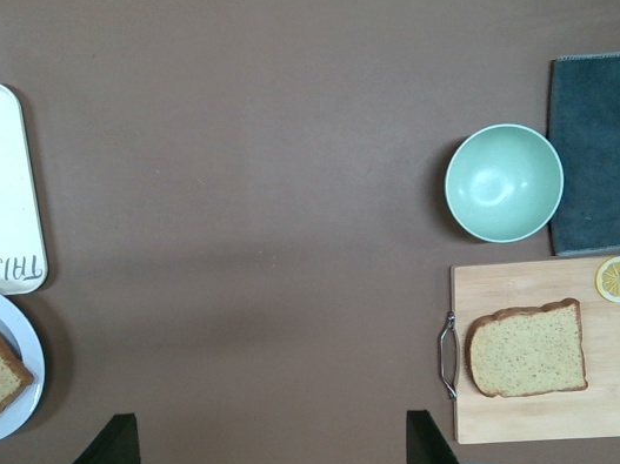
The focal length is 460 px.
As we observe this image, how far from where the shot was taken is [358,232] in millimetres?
578

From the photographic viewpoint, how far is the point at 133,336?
1.927ft

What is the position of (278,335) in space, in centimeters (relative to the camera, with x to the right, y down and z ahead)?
(-4.2, 13.5, 58.6)

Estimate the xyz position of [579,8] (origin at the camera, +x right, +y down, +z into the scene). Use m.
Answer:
(0.323, -0.268, 0.559)

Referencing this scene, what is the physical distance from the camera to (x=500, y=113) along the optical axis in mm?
567

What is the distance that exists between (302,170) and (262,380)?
0.908 ft

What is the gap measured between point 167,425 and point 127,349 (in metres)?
0.117

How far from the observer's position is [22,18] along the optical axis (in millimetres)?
560

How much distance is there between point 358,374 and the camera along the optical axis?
58.9 cm

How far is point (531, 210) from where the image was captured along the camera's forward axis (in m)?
0.543

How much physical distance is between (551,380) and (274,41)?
54.3cm

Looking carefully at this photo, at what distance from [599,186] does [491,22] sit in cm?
24.1

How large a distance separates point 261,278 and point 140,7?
36.4cm

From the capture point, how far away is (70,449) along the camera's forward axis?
59.8cm

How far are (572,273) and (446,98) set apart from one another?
270mm

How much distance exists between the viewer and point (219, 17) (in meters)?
0.560

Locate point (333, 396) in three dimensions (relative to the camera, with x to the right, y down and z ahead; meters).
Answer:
(0.031, 0.218, 0.591)

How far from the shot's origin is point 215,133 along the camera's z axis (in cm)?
56.9
